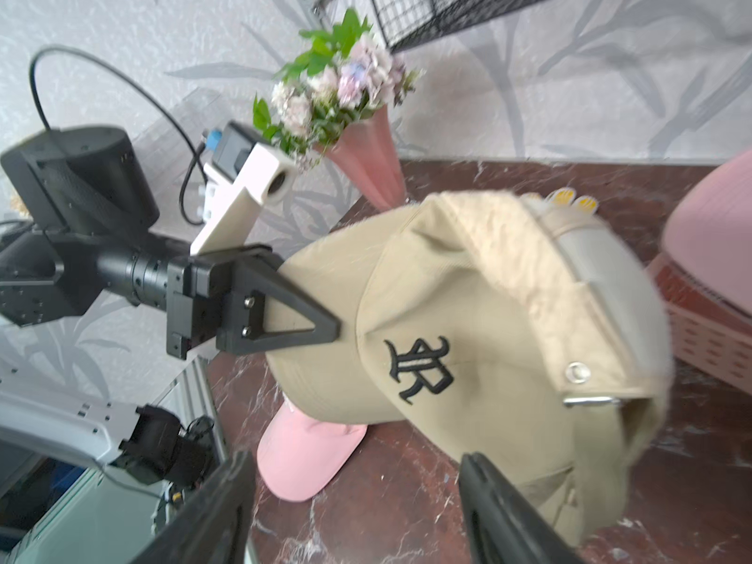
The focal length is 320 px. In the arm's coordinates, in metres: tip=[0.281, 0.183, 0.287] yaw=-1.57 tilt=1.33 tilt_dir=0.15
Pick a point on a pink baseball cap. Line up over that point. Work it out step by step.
Pink baseball cap: pixel (306, 447)
Going straight down, the gripper lands: below the image
Offset right in the image ≈ -0.231 m
Offset up in the image ≈ 0.138 m
Image right, in the arm's axes = (cos(yaw), sin(yaw)) = (cos(-1.57), sin(-1.57)) = (0.001, -1.000)
Image up, in the arm's axes = (-sin(yaw), cos(yaw)) = (1.000, 0.001)
Move = offset right × image right + offset up × image up = -0.231 × (0.001, -1.000) + 0.138 × (1.000, 0.001) = (0.138, 0.231) m
Target = tip + move = (0.281, 0.183) + (0.138, 0.231) = (0.419, 0.414) m
Length of the move = √(0.138² + 0.231²) = 0.269 m
Lined up already (within 0.02 m)? 0.269 ≥ 0.02, so no
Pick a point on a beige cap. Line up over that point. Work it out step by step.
Beige cap: pixel (479, 341)
Going straight down, the gripper lands: below the image
Offset right in the image ≈ 0.037 m
Offset up in the image ≈ 0.082 m
Image right, in the arm's axes = (cos(yaw), sin(yaw)) = (cos(-1.57), sin(-1.57)) = (0.001, -1.000)
Image up, in the arm's axes = (-sin(yaw), cos(yaw)) = (1.000, 0.001)
Move = offset right × image right + offset up × image up = 0.037 × (0.001, -1.000) + 0.082 × (1.000, 0.001) = (0.082, -0.037) m
Target = tip + move = (0.281, 0.183) + (0.082, -0.037) = (0.363, 0.146) m
Length of the move = √(0.082² + (-0.037)²) = 0.090 m
Lined up already (within 0.02 m)? 0.090 ≥ 0.02, so no
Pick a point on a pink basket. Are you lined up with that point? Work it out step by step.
Pink basket: pixel (717, 343)
Going straight down, the gripper lands: below the image
Offset right in the image ≈ 0.187 m
Offset up in the image ≈ 0.116 m
Image right, in the arm's axes = (cos(yaw), sin(yaw)) = (cos(-1.57), sin(-1.57)) = (0.001, -1.000)
Image up, in the arm's axes = (-sin(yaw), cos(yaw)) = (1.000, 0.001)
Move = offset right × image right + offset up × image up = 0.187 × (0.001, -1.000) + 0.116 × (1.000, 0.001) = (0.116, -0.187) m
Target = tip + move = (0.281, 0.183) + (0.116, -0.187) = (0.397, -0.004) m
Length of the move = √(0.116² + (-0.187)²) = 0.220 m
Lined up (within 0.02 m)? 0.220 ≥ 0.02, so no
